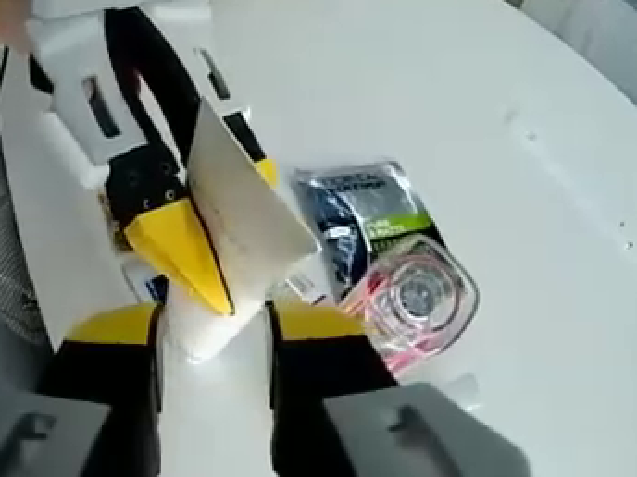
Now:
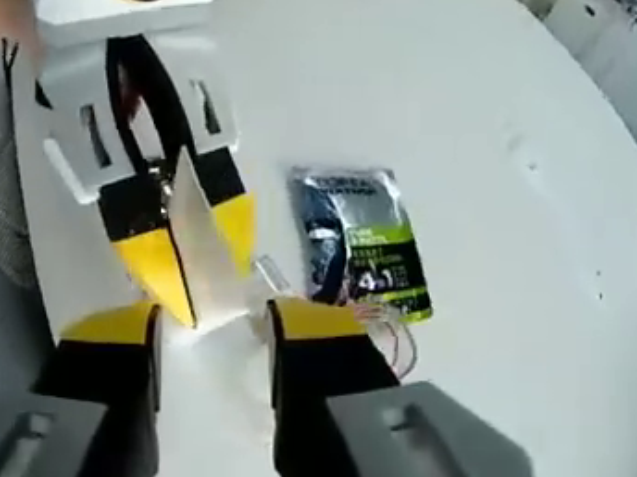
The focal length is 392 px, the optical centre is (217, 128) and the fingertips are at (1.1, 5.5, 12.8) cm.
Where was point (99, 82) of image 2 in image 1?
[99, 52]
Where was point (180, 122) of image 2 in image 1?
[187, 92]
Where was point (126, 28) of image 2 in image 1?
out of view
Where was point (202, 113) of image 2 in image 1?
[209, 82]
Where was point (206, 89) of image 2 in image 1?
[210, 58]
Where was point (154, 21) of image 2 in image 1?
out of view
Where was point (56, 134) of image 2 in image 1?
[57, 108]
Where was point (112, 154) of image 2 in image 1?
[119, 123]
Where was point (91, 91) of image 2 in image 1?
[92, 61]
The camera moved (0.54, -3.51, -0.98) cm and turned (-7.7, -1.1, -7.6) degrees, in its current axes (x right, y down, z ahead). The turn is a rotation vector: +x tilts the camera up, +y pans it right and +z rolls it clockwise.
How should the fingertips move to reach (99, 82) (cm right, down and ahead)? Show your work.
Match in image 1: (99, 52)
Lens distortion: small
Without the rotation = (99, 52) rotated by (7.7, 1.1, 7.6) degrees = (118, -19)
Parallax in y = -19 − 82 = -101 px
Pixels from centre = -19 − 128 = -147 px
Depth = (focal length × move down − pixels from centre × move ahead) ÷ parallax = (392 × (-3.51) − (-147) × (-0.98)) ÷ (-101) = (-1375.92 − 144.06) ÷ (-101) = -1519.98 ÷ (-101) = 15.0 cm
Right of the camera ≈ -4.7 cm
Down from the camera ≈ -1.8 cm
Offset = (right, down, depth) − fingertips = (-4.7, -1.8, 15.0) − (1.1, 5.5, 12.8) = (-5.8, -7.3, 2.2) cm
Would the fingertips close on that exact spot? no
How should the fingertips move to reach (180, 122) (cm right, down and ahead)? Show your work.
Match in image 1: (187, 92)
Lens distortion: small
Without the rotation = (187, 92) rotated by (7.7, 1.1, 7.6) degrees = (203, 35)
Parallax in y = 35 − 122 = -87 px
Pixels from centre = 35 − 128 = -93 px
Depth = (focal length × move down − pixels from centre × move ahead) ÷ parallax = (392 × (-3.51) − (-93) × (-0.98)) ÷ (-87) = (-1375.92 − 91.14) ÷ (-87) = -1467.06 ÷ (-87) = 16.9 cm
Right of the camera = (x − centre x) × depth ÷ focal length = (180 − 217) × 16.9 ÷ 392 = -1.6 cm
Down from the camera = (y − centre y) × depth ÷ focal length = (122 − 128) × 16.9 ÷ 392 = -0.3 cm
Offset = (right, down, depth) − fingertips = (-1.6, -0.3, 16.9) − (1.1, 5.5, 12.8) = (-2.7, -5.8, 4.1) cm
Would the fingertips close on that exact spot? no
